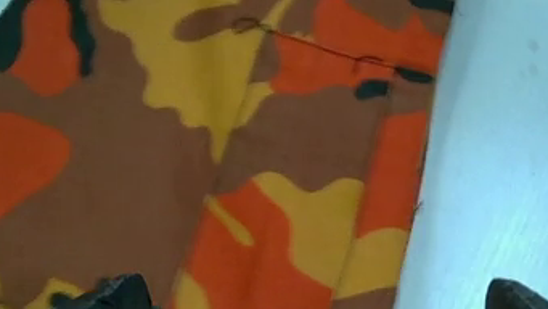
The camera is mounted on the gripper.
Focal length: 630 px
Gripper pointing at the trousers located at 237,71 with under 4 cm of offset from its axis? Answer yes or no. No.
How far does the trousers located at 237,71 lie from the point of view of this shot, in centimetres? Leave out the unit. 32.7
